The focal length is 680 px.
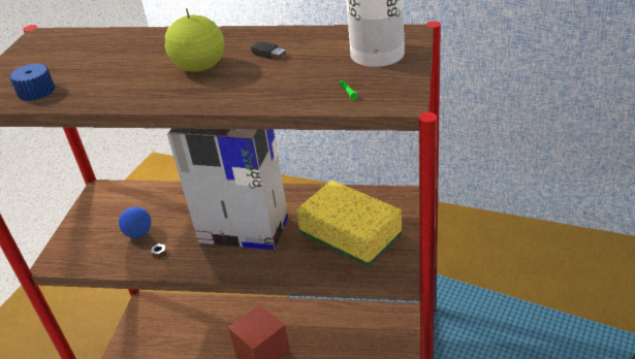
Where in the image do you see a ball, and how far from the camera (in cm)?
(134, 222), 86.1 cm

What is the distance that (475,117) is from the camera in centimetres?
126.5

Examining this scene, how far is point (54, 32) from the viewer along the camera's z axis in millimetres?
842

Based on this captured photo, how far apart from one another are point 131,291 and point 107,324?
0.206 feet

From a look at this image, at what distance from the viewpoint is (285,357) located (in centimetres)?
99.9

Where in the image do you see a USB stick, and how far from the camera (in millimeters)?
(266, 50), 733 millimeters

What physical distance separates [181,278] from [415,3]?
2.114 ft

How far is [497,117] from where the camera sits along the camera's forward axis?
1.247 meters

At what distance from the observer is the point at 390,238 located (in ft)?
2.688

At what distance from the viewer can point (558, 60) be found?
3.725ft

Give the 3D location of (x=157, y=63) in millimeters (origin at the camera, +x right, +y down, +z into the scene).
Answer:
(-172, -125, 753)

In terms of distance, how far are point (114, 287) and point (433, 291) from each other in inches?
15.16

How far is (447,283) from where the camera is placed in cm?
110.1

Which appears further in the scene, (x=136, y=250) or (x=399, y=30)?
(x=136, y=250)

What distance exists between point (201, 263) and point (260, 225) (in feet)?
0.290

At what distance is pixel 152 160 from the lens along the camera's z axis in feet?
4.832

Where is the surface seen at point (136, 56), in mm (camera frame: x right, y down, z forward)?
(-199, -136, 771)
